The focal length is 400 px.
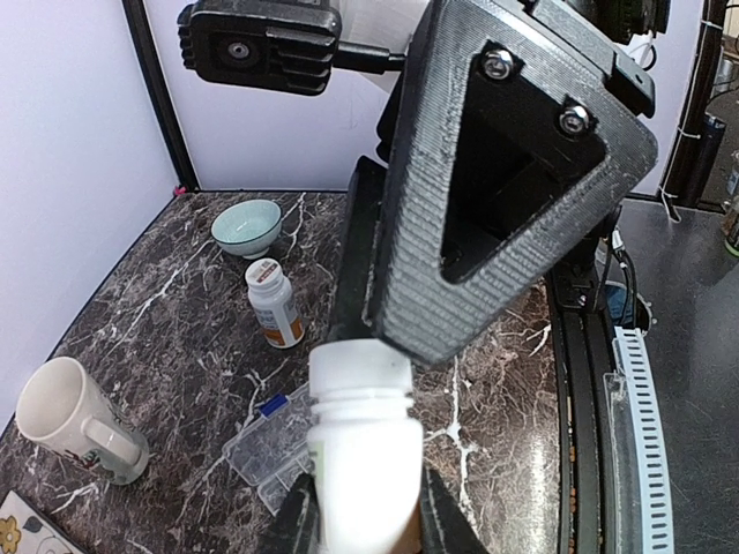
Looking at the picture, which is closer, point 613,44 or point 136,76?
point 613,44

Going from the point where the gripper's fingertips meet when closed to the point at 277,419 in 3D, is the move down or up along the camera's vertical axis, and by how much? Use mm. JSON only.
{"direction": "down", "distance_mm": 95}

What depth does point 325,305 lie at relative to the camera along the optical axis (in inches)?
20.26

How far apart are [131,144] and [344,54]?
2.409ft

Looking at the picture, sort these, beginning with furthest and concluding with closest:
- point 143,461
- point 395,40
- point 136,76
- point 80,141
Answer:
point 136,76 → point 80,141 → point 143,461 → point 395,40

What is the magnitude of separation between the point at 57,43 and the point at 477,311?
747 millimetres

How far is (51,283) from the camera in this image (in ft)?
1.68

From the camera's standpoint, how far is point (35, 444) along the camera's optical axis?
37.4 cm

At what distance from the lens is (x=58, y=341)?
52.3cm

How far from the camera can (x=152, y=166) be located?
73.5 centimetres

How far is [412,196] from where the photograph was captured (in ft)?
0.23

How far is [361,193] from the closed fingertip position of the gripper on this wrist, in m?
0.10

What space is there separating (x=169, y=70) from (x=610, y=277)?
0.88 m

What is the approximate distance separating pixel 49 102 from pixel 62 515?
0.60 metres

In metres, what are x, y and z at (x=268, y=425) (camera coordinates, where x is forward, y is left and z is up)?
(0.390, 0.096, -0.154)

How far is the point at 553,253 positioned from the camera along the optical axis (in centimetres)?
7.2

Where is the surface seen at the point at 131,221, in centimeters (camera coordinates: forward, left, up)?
(69.1, 45.4, 11.4)

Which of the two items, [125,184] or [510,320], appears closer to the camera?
[510,320]

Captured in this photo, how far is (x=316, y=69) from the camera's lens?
0.12m

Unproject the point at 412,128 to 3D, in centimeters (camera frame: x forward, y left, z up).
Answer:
(7.0, -1.0, 2.8)

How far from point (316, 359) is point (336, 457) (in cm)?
2.4

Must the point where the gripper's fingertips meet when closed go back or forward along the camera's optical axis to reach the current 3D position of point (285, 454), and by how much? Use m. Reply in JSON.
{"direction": "forward", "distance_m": 0.276}

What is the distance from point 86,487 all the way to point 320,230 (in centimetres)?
50.2

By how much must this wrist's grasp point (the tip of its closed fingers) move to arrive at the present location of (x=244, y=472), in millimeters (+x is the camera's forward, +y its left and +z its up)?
(260, 118, -140)

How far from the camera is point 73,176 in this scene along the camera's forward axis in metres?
0.54

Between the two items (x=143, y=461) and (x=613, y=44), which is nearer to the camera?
(x=613, y=44)

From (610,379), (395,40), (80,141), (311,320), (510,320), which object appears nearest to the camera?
(395,40)
